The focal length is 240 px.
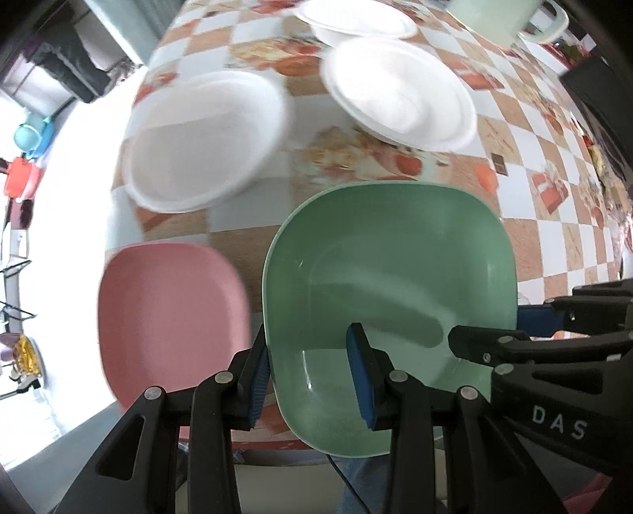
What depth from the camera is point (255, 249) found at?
0.19m

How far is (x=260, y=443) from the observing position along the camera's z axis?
0.604ft

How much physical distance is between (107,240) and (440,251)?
1.016ft

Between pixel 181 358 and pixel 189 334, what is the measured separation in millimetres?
25

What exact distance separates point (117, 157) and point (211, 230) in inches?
6.82

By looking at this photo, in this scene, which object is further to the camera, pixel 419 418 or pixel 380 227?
pixel 380 227

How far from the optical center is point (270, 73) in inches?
7.91

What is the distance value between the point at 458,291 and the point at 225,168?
0.696ft

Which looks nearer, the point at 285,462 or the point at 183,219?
the point at 183,219

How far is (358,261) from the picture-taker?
15.0 centimetres

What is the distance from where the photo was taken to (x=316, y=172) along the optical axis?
0.647ft

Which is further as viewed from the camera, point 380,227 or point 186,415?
point 380,227

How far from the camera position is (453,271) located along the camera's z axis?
151mm

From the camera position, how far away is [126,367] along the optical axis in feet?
0.57

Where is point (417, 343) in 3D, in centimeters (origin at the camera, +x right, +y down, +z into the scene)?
(7.5, 5.1, 15.4)

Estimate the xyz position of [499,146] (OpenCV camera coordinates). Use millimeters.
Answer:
(232, -152, 200)

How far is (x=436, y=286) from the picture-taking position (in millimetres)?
153
